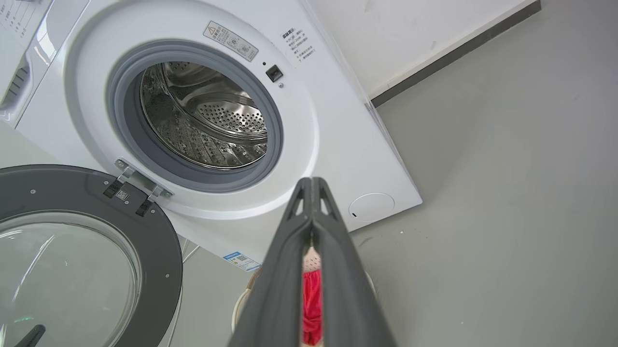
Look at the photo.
distance from camera to the point at (235, 26)? Answer: 36.2 centimeters
What depth does the camera see the point at (251, 91) at? Answer: 43.0 centimeters
Compare the point at (113, 315) with the point at (336, 53): which one is closer to the camera? Answer: The point at (336, 53)
